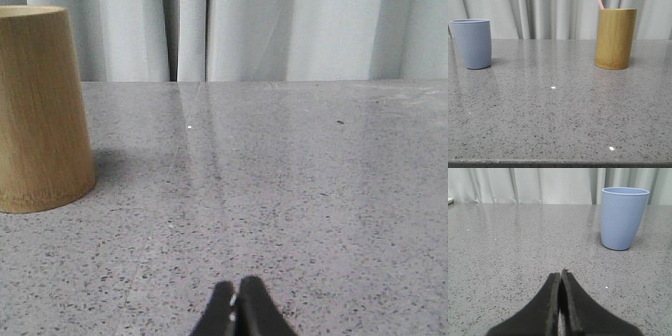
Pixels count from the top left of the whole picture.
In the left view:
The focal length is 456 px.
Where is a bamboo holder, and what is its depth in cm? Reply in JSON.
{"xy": [20, 106], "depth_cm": 28.6}
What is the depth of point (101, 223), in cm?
30.5
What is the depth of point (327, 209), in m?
0.32
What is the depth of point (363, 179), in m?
0.37
